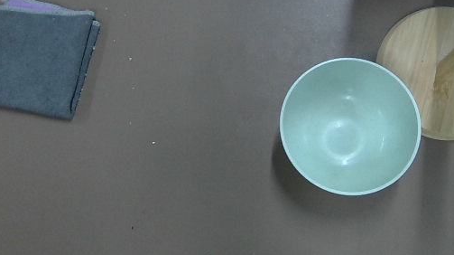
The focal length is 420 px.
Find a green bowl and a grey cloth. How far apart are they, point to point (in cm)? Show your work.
Green bowl: at (350, 126), depth ≈ 44.1 cm
Grey cloth: at (37, 62), depth ≈ 46.8 cm
Offset in the image plane ≈ 35.4 cm
Depth offset = 46.8 − 44.1 = 2.7 cm
Straight-line distance = √(offset in the image plane² + depth offset²) = √(35.4² + 2.7²) = 35.5 cm
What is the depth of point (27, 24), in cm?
47.7
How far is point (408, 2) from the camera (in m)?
0.479
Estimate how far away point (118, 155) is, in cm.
45.4
